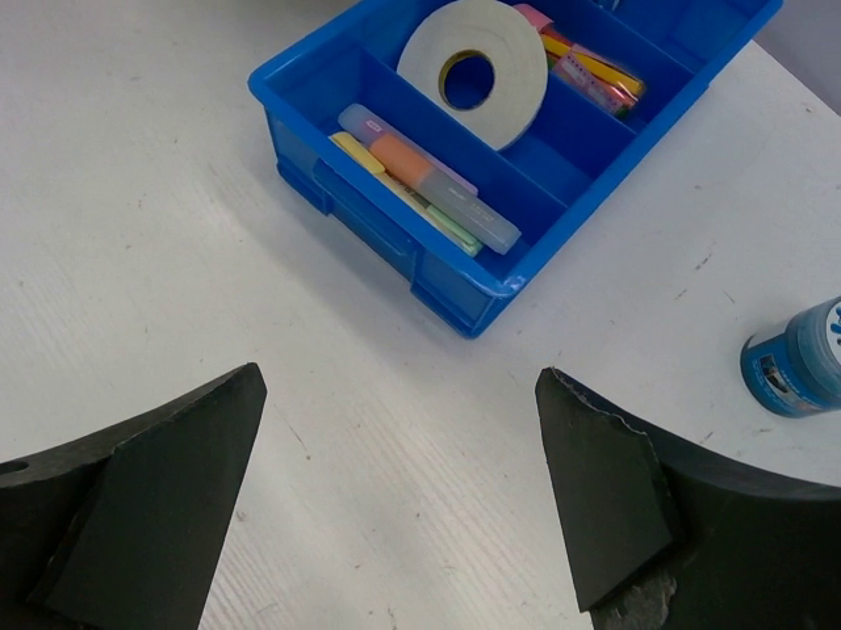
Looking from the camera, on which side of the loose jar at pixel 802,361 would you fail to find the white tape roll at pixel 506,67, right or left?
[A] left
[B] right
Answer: B
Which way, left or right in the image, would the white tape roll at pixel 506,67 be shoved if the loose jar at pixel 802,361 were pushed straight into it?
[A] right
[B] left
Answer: B
